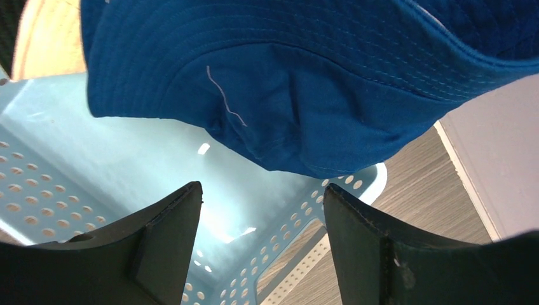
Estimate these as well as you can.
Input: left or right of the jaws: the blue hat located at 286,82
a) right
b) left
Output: a
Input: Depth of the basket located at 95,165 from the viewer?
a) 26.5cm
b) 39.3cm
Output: a
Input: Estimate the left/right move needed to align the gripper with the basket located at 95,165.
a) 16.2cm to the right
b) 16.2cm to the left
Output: b
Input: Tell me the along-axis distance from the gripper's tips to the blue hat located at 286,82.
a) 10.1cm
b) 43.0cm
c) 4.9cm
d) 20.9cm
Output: c
